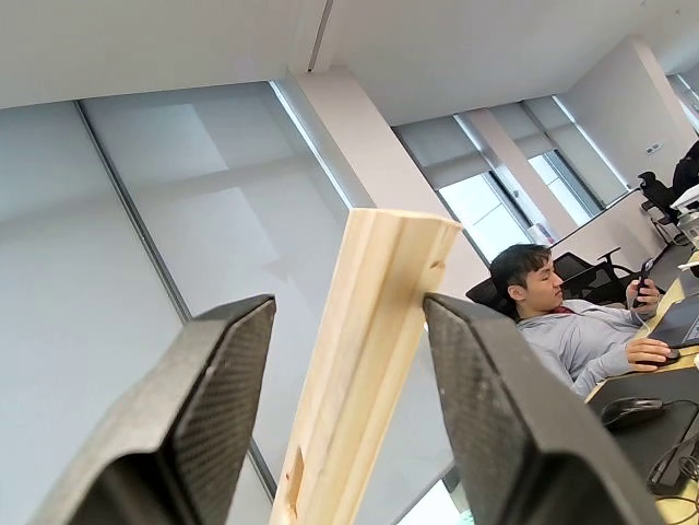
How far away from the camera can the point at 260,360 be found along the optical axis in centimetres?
9.4

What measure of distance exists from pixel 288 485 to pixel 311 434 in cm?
3.7

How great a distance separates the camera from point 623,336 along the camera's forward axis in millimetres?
999

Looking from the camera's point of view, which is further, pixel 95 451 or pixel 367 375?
pixel 367 375

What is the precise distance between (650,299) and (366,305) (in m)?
1.329

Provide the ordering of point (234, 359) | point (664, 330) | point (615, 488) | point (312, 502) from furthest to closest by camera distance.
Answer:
point (664, 330) > point (312, 502) > point (234, 359) > point (615, 488)

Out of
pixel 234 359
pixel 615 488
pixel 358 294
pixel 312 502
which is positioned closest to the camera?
pixel 615 488

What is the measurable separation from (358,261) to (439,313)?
2.8cm

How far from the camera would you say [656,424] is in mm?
573

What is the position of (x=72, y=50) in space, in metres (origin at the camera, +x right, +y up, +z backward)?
(-1.195, 0.997, -1.403)

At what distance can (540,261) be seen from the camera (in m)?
1.156

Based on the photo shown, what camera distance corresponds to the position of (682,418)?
55.0cm

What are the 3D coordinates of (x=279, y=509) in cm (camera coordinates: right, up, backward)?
(-3.3, -10.6, -15.5)

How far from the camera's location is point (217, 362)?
0.213 ft

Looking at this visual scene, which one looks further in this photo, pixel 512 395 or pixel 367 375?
pixel 367 375

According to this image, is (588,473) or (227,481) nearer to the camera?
(588,473)

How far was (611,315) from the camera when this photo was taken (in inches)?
42.51

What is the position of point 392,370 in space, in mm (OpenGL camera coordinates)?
(14, -28, -107)

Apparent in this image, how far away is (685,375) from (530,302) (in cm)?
53.0

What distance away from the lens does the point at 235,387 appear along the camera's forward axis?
0.073 metres

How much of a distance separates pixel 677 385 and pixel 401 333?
0.842 meters

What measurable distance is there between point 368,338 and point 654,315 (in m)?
1.315

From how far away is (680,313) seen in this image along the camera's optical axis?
3.053ft
